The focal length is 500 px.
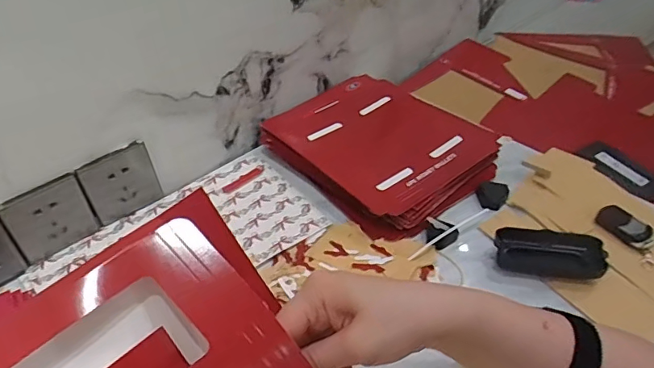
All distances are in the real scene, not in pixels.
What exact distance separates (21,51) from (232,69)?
0.245m

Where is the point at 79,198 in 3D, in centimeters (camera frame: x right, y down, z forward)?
(-28.9, 1.7, 57.9)

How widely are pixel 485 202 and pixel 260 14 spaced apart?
1.232 ft

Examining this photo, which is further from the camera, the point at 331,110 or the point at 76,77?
the point at 331,110

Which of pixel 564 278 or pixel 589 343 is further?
pixel 564 278

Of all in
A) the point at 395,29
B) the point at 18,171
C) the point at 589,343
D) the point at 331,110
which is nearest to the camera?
the point at 589,343

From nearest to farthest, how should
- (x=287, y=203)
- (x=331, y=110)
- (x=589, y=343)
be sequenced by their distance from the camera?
1. (x=589, y=343)
2. (x=287, y=203)
3. (x=331, y=110)

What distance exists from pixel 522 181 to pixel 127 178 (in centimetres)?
51.0

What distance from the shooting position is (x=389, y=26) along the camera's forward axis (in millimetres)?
842

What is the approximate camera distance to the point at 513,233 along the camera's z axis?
1.857 ft

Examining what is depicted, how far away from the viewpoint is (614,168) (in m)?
0.738

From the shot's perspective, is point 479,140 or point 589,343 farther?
point 479,140

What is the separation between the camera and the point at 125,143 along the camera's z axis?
597 millimetres

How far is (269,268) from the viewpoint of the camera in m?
0.559

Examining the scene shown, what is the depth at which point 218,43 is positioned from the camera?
2.051 ft

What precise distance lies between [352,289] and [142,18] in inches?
16.25

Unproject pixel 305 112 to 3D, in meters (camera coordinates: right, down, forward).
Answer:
(-0.033, -0.107, 0.743)

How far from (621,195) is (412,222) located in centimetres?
27.5

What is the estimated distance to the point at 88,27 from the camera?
0.526 metres

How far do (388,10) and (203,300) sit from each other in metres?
0.646

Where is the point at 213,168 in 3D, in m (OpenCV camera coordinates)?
(-0.161, -0.022, 0.704)

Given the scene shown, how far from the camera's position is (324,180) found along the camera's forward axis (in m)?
0.637

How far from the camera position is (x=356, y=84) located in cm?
79.0
